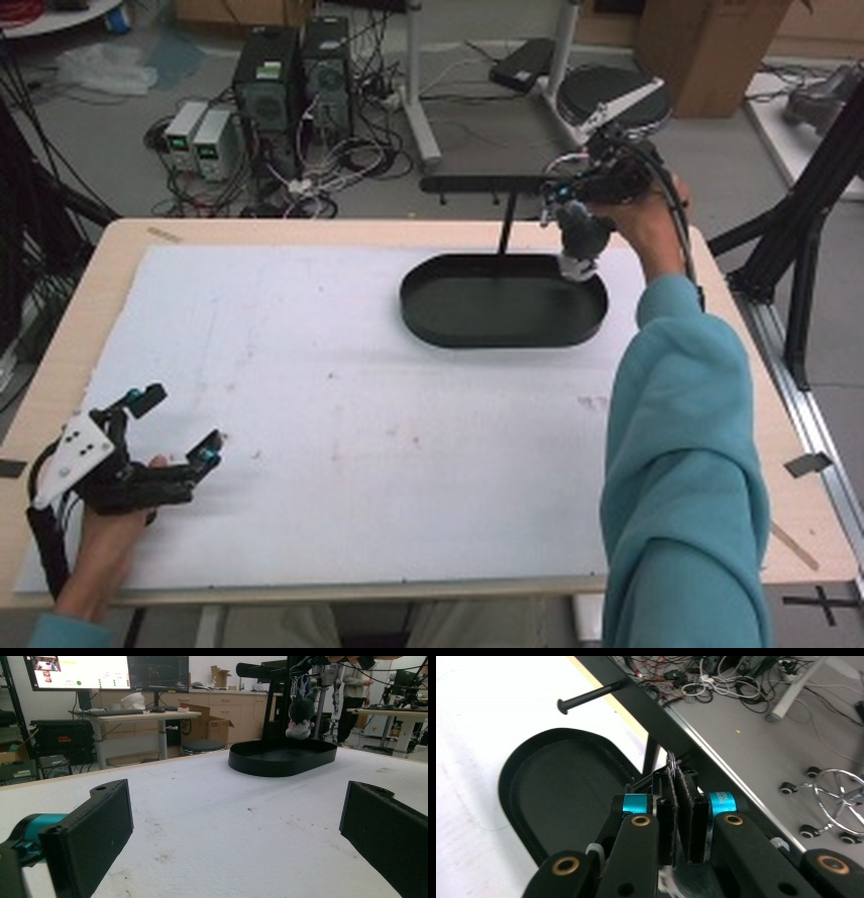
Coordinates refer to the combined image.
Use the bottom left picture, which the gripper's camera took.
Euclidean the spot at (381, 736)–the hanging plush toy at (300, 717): 3.9 m
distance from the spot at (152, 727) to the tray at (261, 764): 2.0 m
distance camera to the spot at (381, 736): 3.5 m
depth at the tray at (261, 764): 0.4 m
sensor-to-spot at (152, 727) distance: 2.2 m
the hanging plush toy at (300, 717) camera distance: 0.5 m
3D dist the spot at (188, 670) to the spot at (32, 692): 1.8 m
